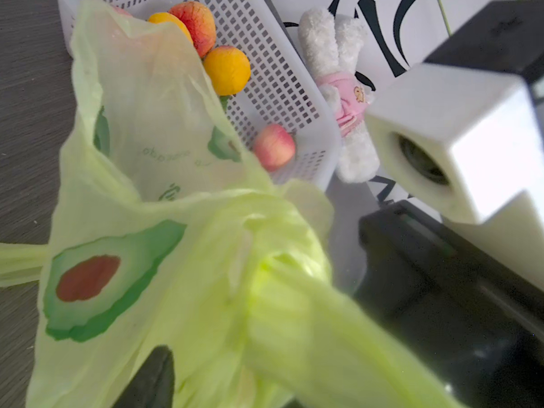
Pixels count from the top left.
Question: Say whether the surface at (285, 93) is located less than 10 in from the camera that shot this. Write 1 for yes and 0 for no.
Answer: 0

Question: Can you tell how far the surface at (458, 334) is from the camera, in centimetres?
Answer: About 10.4 cm from the camera.

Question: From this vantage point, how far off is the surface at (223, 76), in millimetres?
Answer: Maybe 395 mm.

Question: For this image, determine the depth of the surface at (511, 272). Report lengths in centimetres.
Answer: 11.4 cm from the camera.

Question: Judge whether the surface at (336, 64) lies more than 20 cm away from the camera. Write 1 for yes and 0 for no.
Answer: 1

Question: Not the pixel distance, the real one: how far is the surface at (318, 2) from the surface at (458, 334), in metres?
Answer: ~0.717 m

